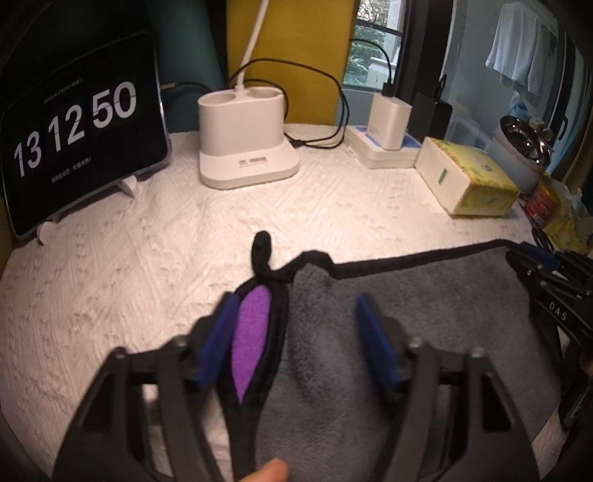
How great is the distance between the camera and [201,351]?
0.068 m

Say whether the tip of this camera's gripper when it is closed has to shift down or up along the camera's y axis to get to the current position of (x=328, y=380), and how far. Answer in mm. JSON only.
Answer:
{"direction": "down", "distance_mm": 28}

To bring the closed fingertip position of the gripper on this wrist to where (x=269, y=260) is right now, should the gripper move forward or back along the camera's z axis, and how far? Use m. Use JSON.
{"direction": "forward", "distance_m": 0.023}

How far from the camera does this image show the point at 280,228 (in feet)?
0.566

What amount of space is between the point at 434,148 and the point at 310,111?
0.155 metres

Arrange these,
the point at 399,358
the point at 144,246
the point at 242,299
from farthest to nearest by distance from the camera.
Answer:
the point at 144,246
the point at 242,299
the point at 399,358

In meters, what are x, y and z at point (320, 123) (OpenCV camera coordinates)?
(0.034, -0.151, 0.269)

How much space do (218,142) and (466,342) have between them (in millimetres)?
273

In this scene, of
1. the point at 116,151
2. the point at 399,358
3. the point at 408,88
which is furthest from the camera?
the point at 408,88

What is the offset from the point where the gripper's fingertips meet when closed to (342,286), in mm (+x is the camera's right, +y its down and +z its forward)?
(29, -7, 0)

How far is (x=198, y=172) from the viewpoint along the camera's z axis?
0.707ft

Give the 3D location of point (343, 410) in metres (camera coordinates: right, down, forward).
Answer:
(0.022, 0.078, 0.080)

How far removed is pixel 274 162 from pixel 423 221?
15.6 centimetres

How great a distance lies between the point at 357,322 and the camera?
114 millimetres

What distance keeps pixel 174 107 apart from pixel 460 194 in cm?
33.5

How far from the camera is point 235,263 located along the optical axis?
150 mm

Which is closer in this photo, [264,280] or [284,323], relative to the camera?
[284,323]

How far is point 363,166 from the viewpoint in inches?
9.61

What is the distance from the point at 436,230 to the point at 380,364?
0.160 metres

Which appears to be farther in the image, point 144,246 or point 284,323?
point 144,246

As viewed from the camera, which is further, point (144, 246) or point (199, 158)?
point (199, 158)

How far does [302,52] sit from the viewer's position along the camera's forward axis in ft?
0.587

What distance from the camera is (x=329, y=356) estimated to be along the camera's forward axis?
0.096 metres

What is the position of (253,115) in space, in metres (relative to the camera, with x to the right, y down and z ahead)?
(-0.040, -0.122, 0.199)

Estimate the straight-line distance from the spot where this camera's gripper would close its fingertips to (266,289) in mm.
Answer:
17

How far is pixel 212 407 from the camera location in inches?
3.48

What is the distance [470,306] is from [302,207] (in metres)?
0.158
